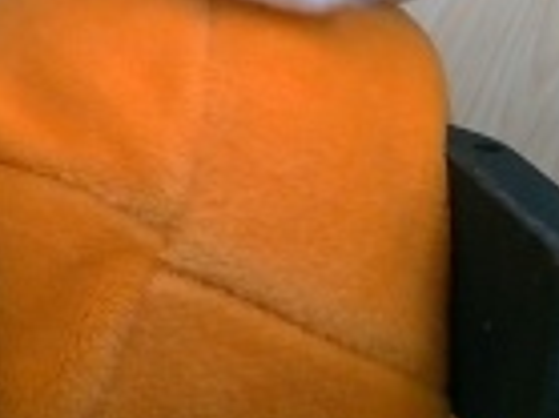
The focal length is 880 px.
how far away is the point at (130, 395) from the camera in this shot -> 7.7 centimetres.
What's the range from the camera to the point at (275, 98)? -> 8.3 centimetres.
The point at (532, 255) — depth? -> 8.2 centimetres.
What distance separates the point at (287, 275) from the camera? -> 8.1 centimetres.
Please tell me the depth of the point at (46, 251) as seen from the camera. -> 7.9 centimetres.
